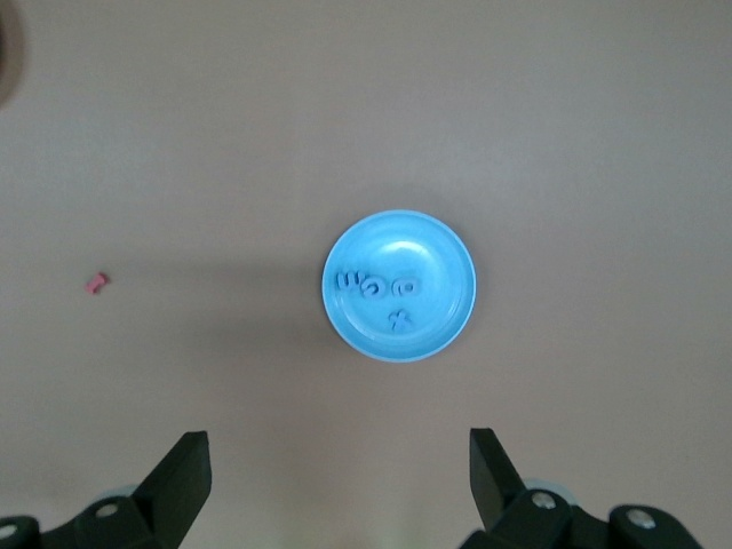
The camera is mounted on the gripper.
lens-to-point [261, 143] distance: 57.7 cm
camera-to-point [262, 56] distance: 56.1 cm
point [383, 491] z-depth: 64.2 cm
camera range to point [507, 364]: 60.4 cm
